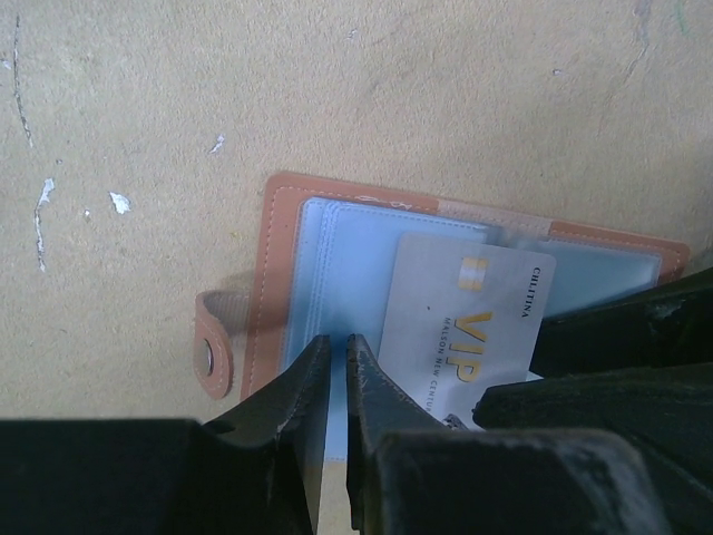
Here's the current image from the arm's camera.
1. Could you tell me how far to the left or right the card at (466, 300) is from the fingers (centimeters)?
Estimate: 4.4 cm to the right.
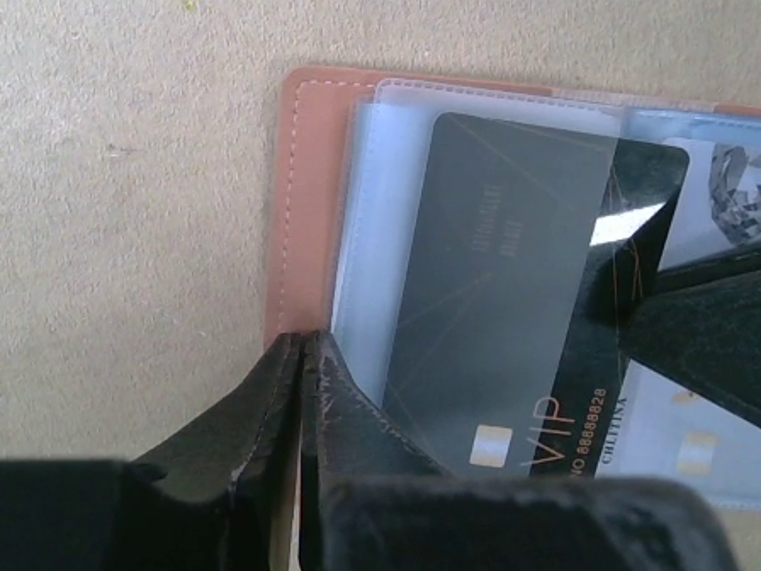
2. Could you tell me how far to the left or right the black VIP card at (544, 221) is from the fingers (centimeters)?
Estimate: 5.2 cm to the right.
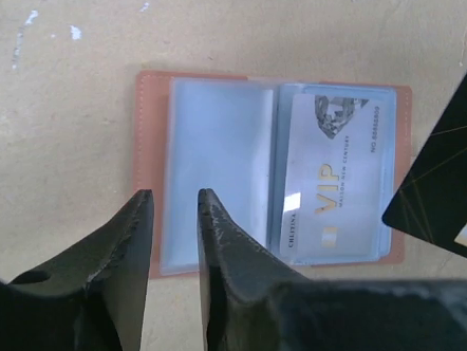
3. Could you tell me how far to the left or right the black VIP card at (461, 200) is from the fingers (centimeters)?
Estimate: 9.2 cm to the right.
